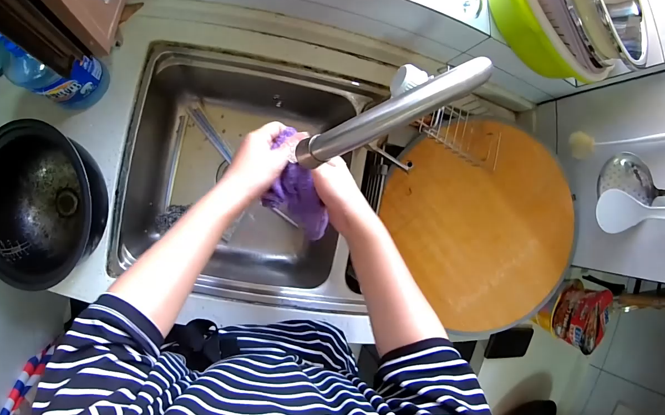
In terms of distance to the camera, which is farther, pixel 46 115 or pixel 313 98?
pixel 313 98

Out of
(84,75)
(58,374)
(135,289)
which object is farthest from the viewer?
(84,75)

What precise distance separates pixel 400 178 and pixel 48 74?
0.612 metres

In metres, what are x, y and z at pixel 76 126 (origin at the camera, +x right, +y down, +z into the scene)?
(-0.425, -0.131, 0.440)

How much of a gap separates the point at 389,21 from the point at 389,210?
340 millimetres

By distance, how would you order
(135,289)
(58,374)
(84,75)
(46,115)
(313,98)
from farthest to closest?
1. (313,98)
2. (46,115)
3. (84,75)
4. (135,289)
5. (58,374)

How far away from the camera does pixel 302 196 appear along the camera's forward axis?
44.6 cm

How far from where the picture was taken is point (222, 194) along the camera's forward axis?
35.3 cm

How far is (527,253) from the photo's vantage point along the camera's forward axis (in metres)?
0.547

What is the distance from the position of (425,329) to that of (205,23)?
567 mm

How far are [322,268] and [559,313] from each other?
21.36 inches

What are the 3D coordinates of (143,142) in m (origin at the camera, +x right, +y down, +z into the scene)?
(-0.389, -0.133, 0.617)

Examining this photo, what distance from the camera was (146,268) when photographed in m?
0.288

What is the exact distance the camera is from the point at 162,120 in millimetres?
625

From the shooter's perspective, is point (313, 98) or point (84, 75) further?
point (313, 98)

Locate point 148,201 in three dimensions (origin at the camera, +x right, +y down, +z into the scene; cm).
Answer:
(-38.8, -0.8, 64.9)

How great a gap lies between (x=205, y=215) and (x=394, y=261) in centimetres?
21.1

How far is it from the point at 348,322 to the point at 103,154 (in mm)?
519

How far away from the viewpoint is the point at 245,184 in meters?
0.363

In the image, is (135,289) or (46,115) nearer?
(135,289)

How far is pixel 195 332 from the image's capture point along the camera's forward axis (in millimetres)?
450

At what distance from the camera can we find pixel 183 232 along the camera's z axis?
32.1 centimetres

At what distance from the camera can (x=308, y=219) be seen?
0.503 m
